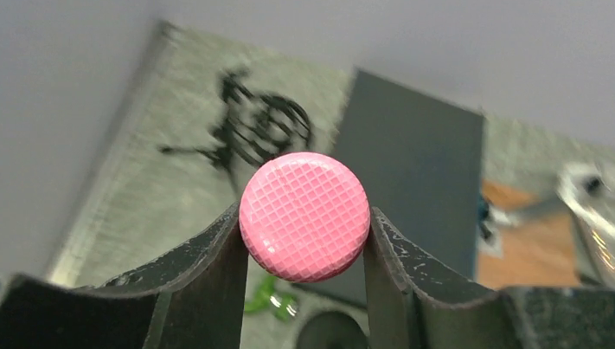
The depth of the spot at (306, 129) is 45.3 cm.
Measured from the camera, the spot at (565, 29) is 63.3 cm away.
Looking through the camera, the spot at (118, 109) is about 67.0 cm away.
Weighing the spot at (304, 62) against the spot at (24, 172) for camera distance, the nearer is the spot at (24, 172).
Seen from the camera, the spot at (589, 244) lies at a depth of 72.8 cm.
